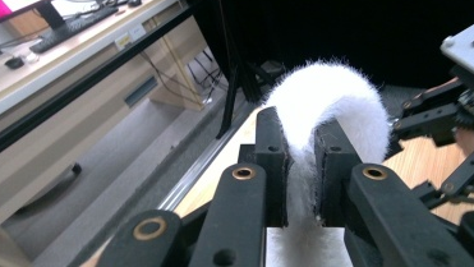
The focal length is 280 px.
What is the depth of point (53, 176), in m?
1.23
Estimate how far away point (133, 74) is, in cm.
144.6
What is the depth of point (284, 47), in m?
1.70
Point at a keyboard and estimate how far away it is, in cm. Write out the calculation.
Pixel: (78, 24)
Edge pixels: (30, 50), (111, 6)
Size in pixels = √((111 - 30)² + (50 - 6)²) = 92 px
Real size ≈ 44.6 cm
Depth = focal length · real size / size in pixels = 280 · 44.6 / 92 = 135.7 cm
